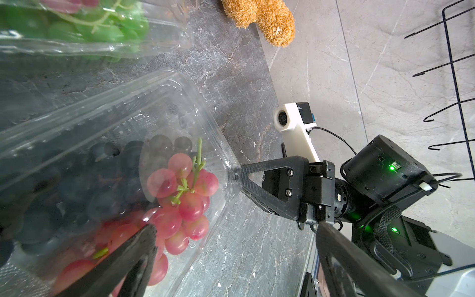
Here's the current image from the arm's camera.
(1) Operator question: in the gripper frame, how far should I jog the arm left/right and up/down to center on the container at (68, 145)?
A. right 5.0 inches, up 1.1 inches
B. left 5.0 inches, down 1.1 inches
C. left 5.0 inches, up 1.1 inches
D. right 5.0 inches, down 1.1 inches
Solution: C
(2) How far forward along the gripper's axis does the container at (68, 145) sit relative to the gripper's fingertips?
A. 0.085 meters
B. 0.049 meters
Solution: B
